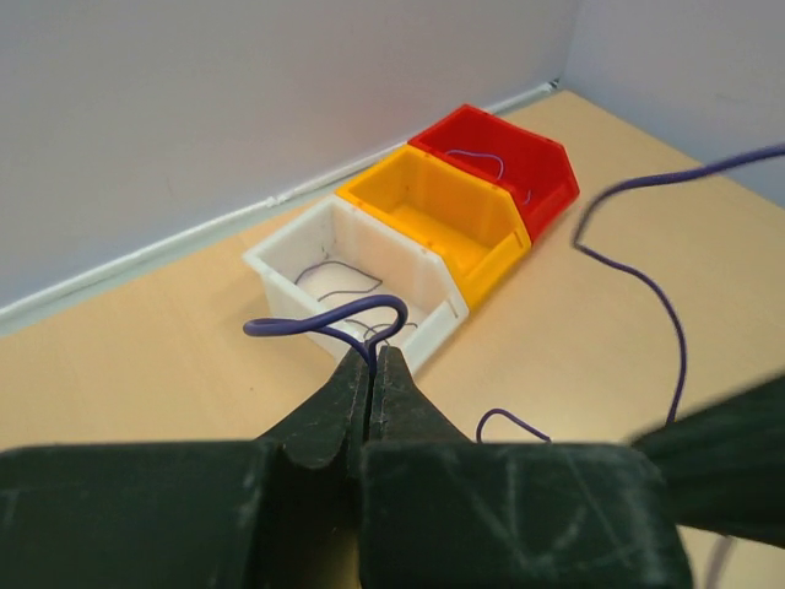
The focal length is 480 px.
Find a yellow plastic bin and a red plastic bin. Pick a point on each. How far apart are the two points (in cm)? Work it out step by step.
Yellow plastic bin: at (464, 217), depth ≈ 55.3 cm
Red plastic bin: at (532, 171), depth ≈ 59.7 cm
Gap in the image plane ≈ 11.3 cm
Depth gap = 59.7 − 55.3 = 4.4 cm
Distance = √(gap in the image plane² + depth gap²) = √(11.3² + 4.4²) = 12.1 cm
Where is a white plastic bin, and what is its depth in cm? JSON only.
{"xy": [298, 263], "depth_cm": 49.4}
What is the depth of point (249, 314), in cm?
49.3
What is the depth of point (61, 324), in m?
0.48
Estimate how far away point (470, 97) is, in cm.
72.1
